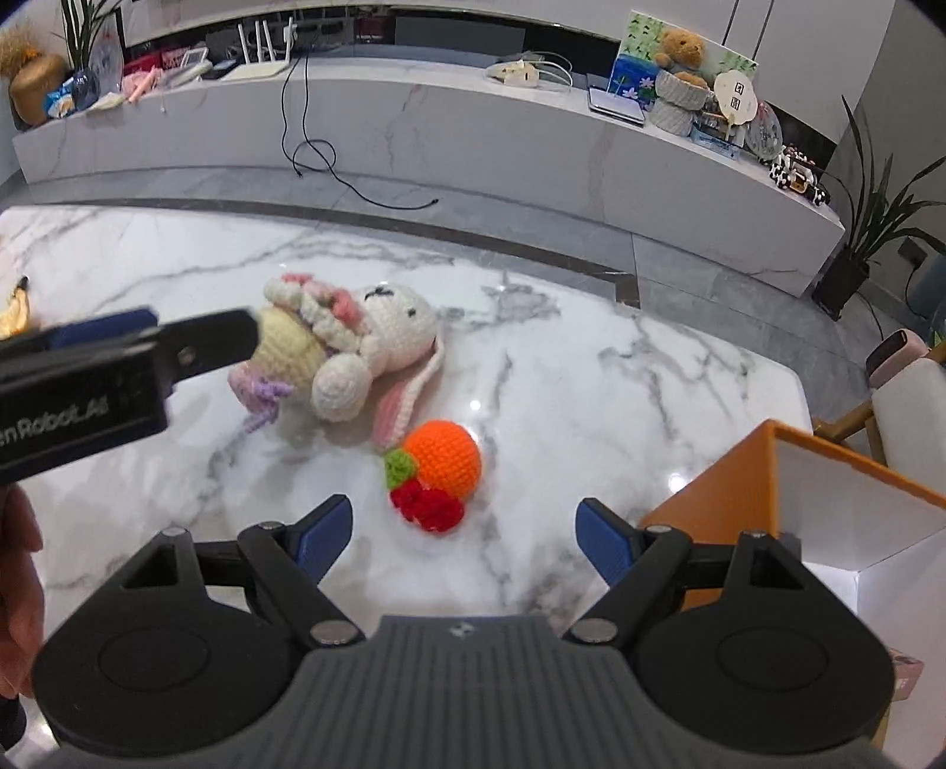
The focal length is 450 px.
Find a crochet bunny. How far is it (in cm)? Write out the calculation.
Pixel: (326, 343)
Edge pixels: (328, 420), (346, 290)
Size in pixels = √((346 - 328)² + (420 - 290)²) = 131 px
Actual size ≈ 6.6 cm
Distance from the camera = focal length · actual size / size in pixels = 450 · 6.6 / 131 = 22.7 cm
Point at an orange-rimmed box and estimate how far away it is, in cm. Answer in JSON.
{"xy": [822, 487], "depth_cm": 15.7}
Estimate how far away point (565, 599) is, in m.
0.21
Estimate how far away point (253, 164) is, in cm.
112.3
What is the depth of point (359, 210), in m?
1.04
